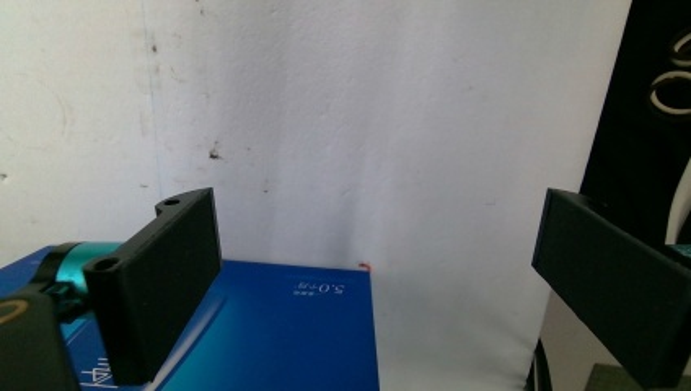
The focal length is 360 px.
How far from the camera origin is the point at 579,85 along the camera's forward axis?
22.8 centimetres

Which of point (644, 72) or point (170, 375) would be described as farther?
point (644, 72)

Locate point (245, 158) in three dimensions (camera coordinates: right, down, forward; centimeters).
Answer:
(-7.0, -2.6, 24.5)

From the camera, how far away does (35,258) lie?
0.820 ft

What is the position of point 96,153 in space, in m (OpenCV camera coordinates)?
(-0.174, -0.029, 0.246)

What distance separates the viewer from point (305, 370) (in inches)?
6.77

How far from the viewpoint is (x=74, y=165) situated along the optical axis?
24.9cm

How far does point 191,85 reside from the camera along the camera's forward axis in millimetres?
231

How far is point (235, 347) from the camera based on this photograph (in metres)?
0.182

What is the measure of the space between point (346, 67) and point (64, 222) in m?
0.236

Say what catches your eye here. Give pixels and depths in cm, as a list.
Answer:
- blue box [277,334]: 19.4 cm

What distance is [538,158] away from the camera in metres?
0.243

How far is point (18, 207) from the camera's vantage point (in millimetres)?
258

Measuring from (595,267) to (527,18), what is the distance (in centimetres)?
19.3

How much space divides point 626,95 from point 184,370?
41.0cm

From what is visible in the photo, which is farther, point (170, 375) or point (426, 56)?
point (426, 56)

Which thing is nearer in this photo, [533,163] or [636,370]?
[636,370]

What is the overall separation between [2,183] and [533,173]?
14.88 inches
